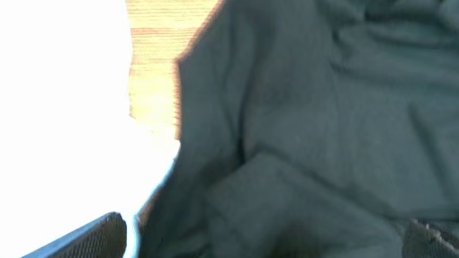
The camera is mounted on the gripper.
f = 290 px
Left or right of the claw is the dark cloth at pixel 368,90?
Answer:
right
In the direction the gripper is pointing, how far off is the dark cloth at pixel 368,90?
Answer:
169 mm
